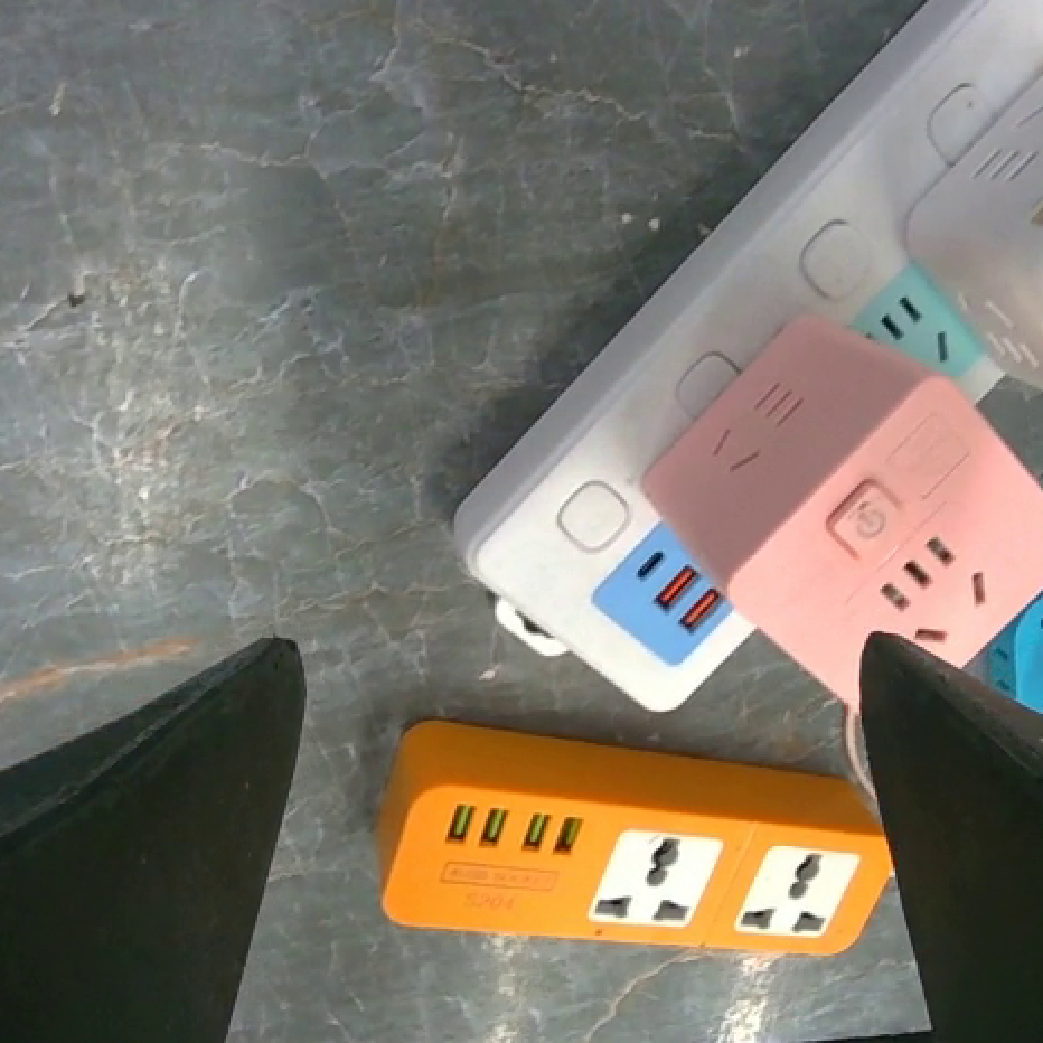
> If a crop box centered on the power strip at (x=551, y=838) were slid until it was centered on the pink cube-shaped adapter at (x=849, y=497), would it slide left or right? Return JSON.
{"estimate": "right"}
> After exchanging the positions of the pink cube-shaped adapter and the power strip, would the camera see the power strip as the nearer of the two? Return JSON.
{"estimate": "yes"}
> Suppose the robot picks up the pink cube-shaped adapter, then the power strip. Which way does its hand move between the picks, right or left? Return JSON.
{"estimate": "left"}
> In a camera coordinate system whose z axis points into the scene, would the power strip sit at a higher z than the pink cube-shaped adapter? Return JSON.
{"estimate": "yes"}
